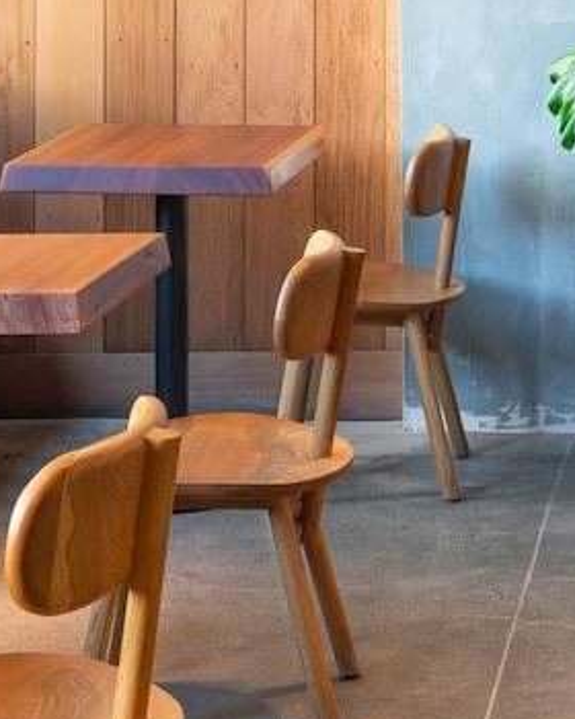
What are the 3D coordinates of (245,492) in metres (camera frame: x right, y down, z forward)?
(-0.06, 0.19, 3.23)

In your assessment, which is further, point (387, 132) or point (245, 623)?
point (387, 132)

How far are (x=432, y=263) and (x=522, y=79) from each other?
0.52 meters

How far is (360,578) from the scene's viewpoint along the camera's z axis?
4247 millimetres

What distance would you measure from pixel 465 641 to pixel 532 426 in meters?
1.76

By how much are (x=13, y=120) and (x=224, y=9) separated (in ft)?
2.04

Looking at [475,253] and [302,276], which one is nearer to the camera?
[302,276]

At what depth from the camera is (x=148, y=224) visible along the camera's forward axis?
578 cm

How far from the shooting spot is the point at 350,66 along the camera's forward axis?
5592 mm

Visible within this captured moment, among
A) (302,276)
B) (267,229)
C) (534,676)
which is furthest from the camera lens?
(267,229)

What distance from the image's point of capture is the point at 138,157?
4401 millimetres

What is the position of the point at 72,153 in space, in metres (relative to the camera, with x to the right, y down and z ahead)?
(-0.44, -0.42, 4.44)

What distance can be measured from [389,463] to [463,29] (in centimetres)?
110

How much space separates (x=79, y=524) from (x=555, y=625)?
7.13 feet

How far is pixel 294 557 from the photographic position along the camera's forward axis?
3283 millimetres

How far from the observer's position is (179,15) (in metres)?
5.55

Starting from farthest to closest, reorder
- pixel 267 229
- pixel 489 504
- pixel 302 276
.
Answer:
pixel 267 229 > pixel 489 504 > pixel 302 276

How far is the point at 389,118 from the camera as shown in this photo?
5632mm

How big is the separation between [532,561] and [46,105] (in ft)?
6.43

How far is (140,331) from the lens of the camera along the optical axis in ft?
18.6

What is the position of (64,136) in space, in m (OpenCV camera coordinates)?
(-0.49, -0.49, 4.80)

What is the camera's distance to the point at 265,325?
568cm

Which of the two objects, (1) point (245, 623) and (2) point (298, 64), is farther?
(2) point (298, 64)
